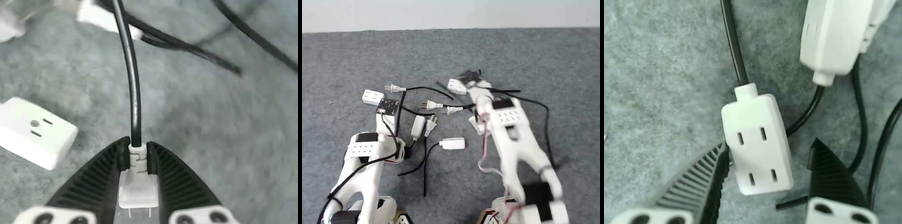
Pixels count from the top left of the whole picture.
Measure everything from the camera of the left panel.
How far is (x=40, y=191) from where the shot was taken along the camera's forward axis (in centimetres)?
17.2

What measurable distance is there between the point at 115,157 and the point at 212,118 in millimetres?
101

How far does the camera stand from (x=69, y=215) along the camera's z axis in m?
0.072

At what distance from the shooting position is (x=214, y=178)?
0.185 meters

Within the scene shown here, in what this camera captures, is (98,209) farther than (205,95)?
No

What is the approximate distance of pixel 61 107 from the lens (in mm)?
170

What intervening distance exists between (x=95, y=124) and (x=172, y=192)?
0.332 feet

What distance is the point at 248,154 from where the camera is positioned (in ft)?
0.610

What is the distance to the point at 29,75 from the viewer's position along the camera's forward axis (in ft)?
0.543

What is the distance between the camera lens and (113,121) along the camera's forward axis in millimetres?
173

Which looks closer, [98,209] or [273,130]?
[98,209]

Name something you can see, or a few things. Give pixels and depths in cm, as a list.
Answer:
- white plug [136, 184]: 12.5 cm

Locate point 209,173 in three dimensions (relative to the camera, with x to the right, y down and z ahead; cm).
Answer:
(5.4, 5.5, 18.4)

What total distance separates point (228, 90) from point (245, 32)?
0.049m

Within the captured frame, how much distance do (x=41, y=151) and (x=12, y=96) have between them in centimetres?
6.2

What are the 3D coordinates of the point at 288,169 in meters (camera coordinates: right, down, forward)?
(0.129, 0.054, 0.192)

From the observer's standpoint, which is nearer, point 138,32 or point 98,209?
point 98,209

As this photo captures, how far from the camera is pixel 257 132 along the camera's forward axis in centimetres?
18.4
